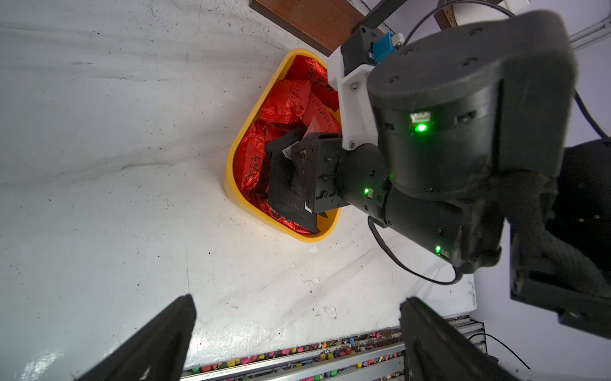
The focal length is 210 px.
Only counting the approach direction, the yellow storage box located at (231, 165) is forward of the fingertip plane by 14.7 cm.
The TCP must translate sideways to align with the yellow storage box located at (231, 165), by 7.1 cm left.
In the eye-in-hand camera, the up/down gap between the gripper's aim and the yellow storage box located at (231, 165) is 0.7 cm up.
